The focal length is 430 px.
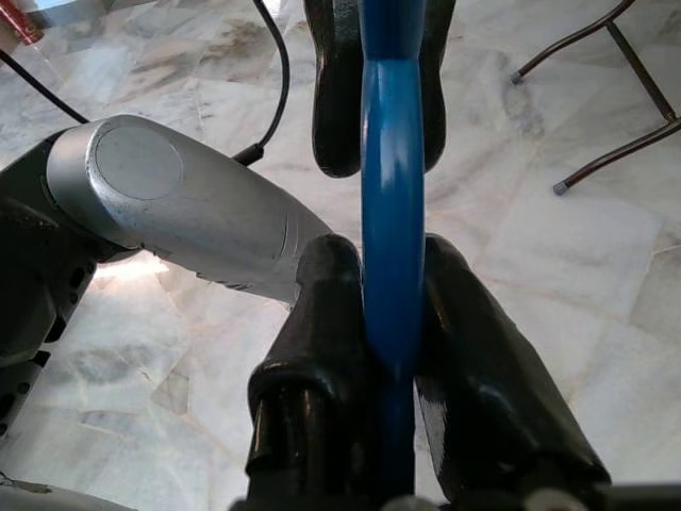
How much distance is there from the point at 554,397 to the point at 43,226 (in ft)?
0.859

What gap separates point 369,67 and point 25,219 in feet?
0.779

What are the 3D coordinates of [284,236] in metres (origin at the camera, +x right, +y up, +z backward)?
(-0.038, 0.010, -0.287)

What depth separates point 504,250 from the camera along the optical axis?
89.5 centimetres

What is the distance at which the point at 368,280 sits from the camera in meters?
0.065

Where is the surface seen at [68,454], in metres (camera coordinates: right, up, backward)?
(-0.561, -0.416, -0.874)

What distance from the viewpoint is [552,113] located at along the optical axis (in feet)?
3.516

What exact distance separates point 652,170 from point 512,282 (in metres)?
0.414

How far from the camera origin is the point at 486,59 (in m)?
1.246

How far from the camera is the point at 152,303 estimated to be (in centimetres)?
102.1

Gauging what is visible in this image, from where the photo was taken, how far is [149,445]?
0.843m

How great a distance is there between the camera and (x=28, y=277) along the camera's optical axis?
22.1 cm

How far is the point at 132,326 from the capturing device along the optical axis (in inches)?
39.36

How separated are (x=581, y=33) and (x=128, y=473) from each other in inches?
55.15

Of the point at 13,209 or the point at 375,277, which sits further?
the point at 13,209

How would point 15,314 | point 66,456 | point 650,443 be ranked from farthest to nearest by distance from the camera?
point 66,456, point 650,443, point 15,314

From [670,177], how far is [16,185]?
1.113m

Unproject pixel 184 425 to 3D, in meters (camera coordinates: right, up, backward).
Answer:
(-0.313, -0.346, -0.848)

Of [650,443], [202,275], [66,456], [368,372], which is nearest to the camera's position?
[368,372]

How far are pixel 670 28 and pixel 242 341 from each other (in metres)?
1.359

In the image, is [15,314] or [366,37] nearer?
[366,37]

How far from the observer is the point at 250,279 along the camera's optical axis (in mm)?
290

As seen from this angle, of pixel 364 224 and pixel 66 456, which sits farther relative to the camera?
pixel 66 456
